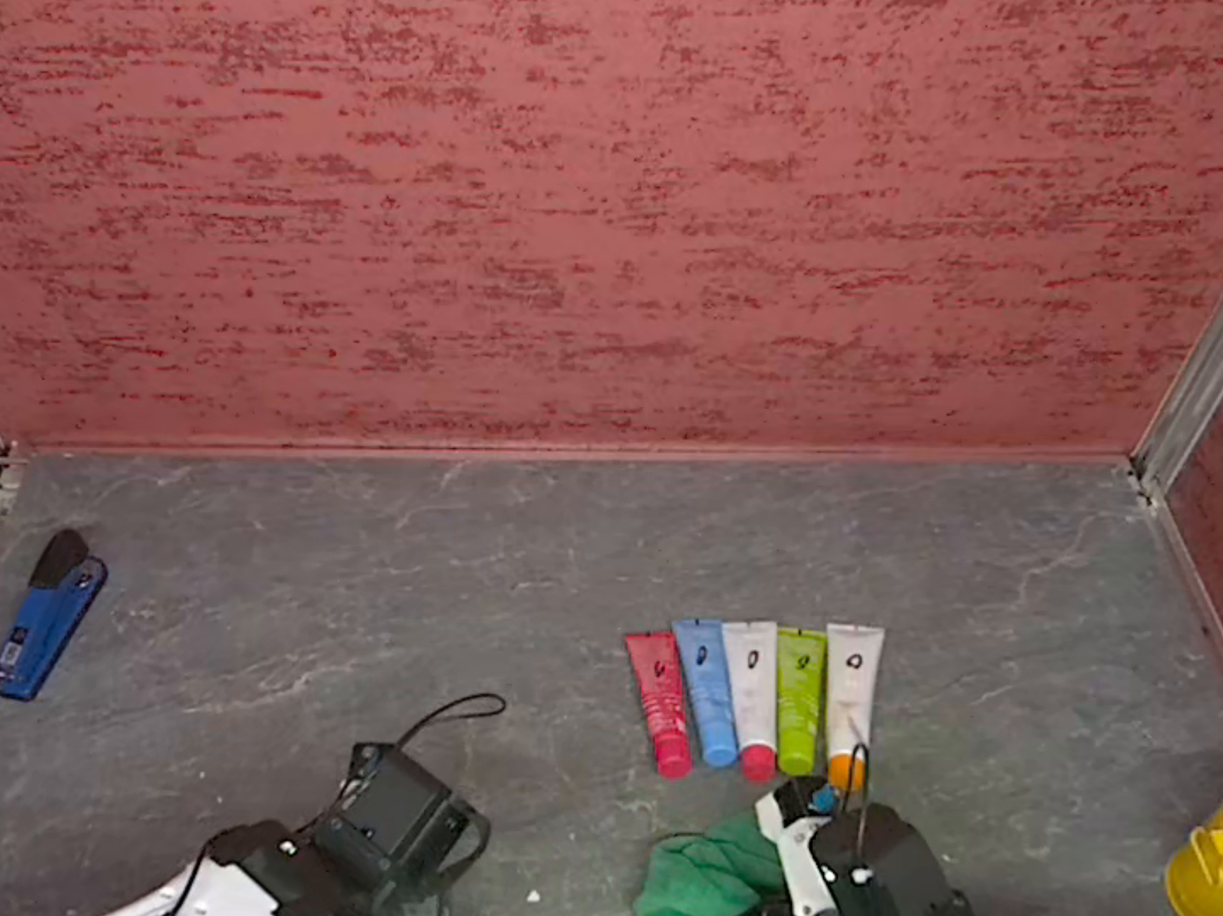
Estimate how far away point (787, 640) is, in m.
1.088
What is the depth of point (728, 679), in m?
1.053
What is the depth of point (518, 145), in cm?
99.5
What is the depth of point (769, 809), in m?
0.854
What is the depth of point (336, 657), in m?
1.085
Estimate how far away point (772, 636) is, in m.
1.088
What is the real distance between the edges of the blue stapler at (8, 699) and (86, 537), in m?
0.159
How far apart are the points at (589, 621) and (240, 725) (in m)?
0.320
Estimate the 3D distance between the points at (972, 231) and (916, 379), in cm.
16.7
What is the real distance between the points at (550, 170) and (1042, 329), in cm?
49.4
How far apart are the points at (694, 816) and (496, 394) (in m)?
0.460
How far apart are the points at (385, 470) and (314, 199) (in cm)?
29.0
